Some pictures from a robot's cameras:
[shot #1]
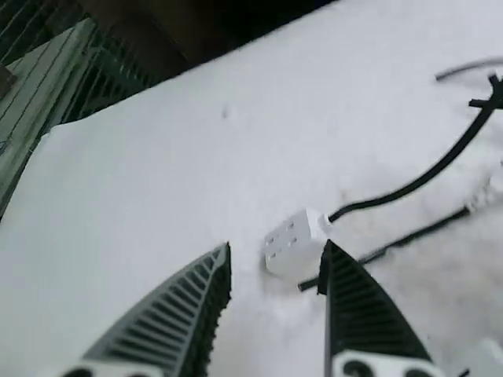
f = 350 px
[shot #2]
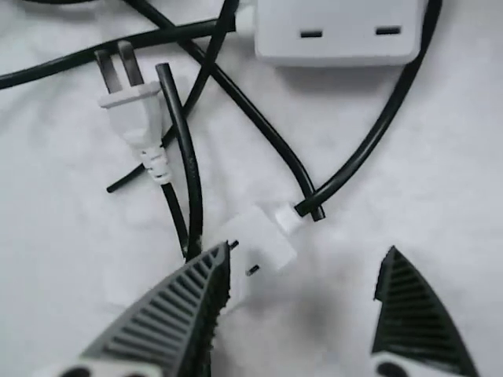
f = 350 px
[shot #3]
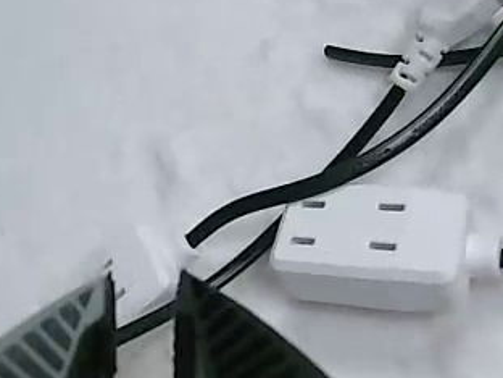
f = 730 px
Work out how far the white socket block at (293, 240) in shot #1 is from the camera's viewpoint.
24.7 centimeters
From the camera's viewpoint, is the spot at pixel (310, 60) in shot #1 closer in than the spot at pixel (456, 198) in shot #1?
no
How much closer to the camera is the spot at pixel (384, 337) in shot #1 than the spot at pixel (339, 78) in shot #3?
14.8 centimeters
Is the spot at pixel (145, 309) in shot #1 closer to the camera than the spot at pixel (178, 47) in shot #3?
yes
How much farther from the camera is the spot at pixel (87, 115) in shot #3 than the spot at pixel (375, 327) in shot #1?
18.9 centimeters
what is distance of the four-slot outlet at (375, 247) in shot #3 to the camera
19.1 centimeters
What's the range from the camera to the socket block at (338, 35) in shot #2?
10.9 centimeters
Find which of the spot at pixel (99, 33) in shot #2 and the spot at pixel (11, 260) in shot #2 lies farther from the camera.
the spot at pixel (11, 260) in shot #2
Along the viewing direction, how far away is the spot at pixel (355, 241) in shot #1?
25.0 centimeters
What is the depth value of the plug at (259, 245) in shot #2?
13.7 centimeters
